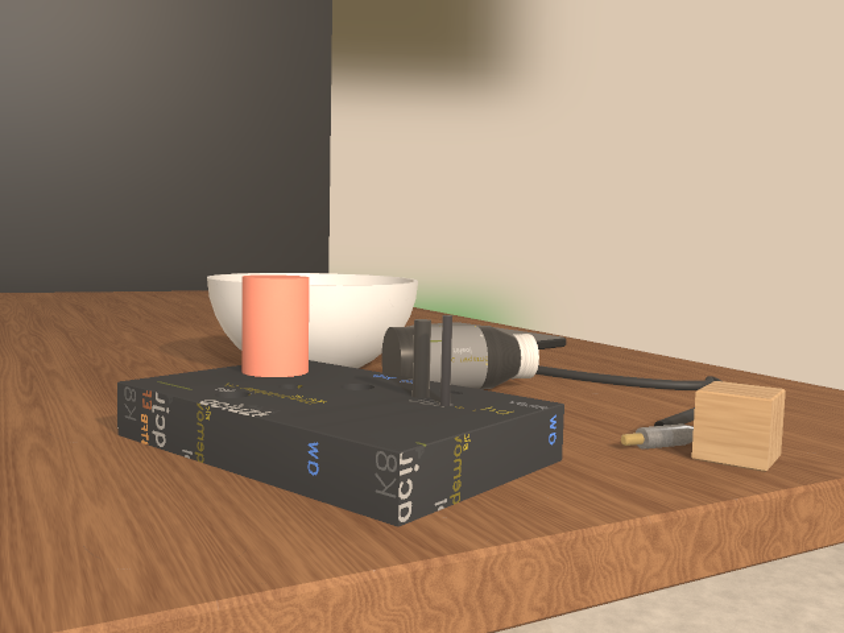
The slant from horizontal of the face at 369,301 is 81 degrees.
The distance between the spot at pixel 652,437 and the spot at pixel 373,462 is 6 in.
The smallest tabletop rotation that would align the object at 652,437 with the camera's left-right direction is 23 degrees.
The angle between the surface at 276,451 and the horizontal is 90 degrees.
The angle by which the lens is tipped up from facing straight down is 84 degrees.
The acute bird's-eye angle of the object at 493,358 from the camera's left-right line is 19 degrees.
